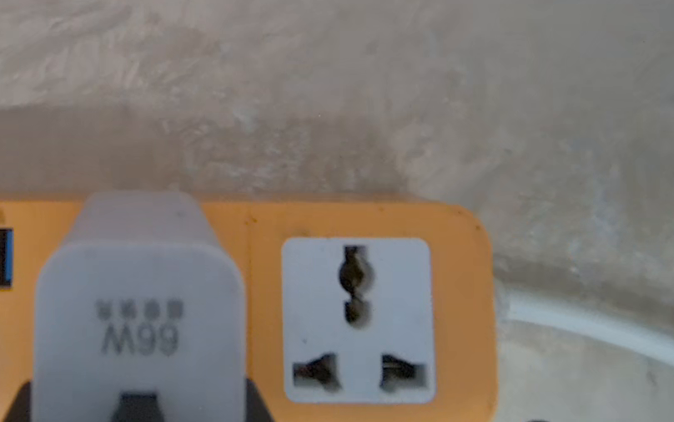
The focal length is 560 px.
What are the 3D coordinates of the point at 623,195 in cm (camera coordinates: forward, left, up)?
(20.0, -7.7, 0.7)

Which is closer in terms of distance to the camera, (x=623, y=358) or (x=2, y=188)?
(x=2, y=188)

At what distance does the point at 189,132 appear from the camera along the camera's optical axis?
15.9 cm

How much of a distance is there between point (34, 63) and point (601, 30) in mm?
168

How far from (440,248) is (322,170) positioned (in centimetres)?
3.8

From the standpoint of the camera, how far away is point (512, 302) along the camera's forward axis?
0.187m

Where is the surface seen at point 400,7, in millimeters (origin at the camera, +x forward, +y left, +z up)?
(176, -18, 56)

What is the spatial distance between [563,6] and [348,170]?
3.12 inches

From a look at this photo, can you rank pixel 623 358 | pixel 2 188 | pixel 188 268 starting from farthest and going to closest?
pixel 623 358, pixel 2 188, pixel 188 268

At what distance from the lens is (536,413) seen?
0.195 meters

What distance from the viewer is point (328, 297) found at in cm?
14.1

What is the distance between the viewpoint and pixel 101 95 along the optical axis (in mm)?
150

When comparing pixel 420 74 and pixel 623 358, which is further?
pixel 623 358

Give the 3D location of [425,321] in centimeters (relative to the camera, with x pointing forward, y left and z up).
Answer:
(14.9, -1.7, -2.2)

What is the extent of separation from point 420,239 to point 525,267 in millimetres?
53

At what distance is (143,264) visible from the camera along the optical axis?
7.5cm

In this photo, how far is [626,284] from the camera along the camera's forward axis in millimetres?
201

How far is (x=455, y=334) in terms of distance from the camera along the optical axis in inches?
5.98

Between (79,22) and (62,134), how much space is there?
3.1 cm

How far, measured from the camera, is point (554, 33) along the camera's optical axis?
191 mm

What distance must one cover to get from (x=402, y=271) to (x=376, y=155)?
0.040 metres

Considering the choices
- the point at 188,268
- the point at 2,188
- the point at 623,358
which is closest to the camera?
the point at 188,268
